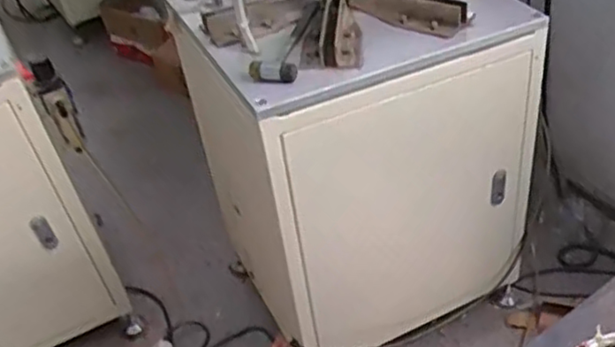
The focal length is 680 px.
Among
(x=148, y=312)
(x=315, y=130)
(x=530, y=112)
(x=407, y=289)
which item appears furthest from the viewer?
(x=148, y=312)

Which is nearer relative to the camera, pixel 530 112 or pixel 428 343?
pixel 530 112

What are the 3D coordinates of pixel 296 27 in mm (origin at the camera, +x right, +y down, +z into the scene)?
(-16, -242, 1158)

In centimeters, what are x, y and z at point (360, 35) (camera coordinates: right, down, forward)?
(8.9, -22.8, 113.9)

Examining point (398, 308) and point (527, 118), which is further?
point (398, 308)

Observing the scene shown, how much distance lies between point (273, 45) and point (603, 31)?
0.931 m

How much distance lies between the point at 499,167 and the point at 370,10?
0.390 metres

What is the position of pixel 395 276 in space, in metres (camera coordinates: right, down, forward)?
(0.174, 0.204, 1.330)

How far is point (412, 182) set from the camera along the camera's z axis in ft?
4.037

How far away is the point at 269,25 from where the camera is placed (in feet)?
3.879

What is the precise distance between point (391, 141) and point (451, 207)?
23.0 cm

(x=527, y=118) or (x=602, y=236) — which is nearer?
(x=527, y=118)

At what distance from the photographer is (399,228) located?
4.189 ft

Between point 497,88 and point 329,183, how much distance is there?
345 millimetres

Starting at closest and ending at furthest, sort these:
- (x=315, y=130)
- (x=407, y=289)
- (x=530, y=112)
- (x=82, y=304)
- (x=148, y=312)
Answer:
(x=315, y=130), (x=530, y=112), (x=407, y=289), (x=82, y=304), (x=148, y=312)

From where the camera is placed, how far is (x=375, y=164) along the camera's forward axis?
116.9 centimetres

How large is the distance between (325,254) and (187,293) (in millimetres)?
642

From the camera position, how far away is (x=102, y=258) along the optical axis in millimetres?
1517

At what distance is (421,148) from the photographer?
3.925ft

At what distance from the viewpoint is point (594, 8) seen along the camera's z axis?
159.6 centimetres

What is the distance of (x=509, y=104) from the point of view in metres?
1.201

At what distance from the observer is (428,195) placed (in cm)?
125.8

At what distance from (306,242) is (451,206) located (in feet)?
1.011
